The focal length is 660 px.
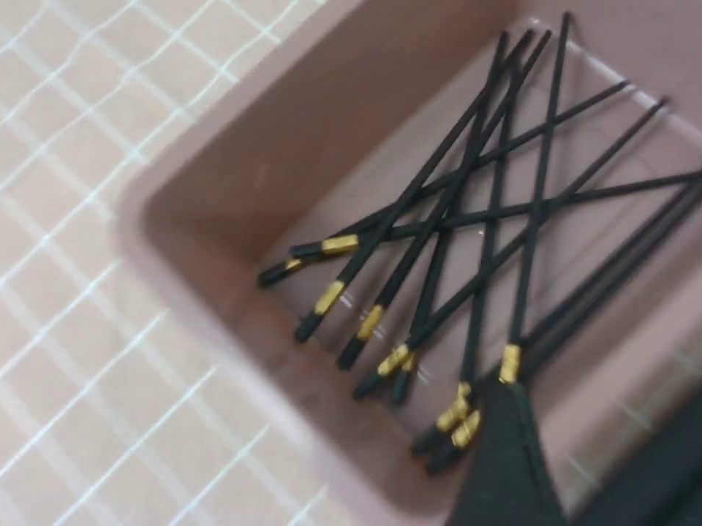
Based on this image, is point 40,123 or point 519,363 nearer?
point 519,363

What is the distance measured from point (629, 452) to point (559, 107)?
0.183 m

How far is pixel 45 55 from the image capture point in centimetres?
42.9

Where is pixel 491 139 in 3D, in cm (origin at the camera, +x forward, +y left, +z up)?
(35.9, -7.6, 6.8)

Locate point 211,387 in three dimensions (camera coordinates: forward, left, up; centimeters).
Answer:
(34.5, 7.2, -6.4)

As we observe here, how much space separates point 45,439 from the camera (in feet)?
1.162

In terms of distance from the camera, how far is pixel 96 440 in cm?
34.8

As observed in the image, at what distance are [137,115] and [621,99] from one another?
0.277m

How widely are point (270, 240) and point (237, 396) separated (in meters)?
0.083

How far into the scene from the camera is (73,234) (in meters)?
0.387

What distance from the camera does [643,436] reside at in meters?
0.311

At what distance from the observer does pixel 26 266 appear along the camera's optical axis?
1.267 ft

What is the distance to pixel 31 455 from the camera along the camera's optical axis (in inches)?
13.91

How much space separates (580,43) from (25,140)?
1.088ft

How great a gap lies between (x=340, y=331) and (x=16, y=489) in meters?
0.185

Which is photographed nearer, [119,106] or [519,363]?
[519,363]

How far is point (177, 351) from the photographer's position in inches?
13.94

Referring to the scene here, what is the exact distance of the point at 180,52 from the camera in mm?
410

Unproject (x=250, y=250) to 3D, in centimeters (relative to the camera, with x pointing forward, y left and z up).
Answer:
(35.1, 5.3, 0.7)

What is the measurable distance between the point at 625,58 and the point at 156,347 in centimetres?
29.3
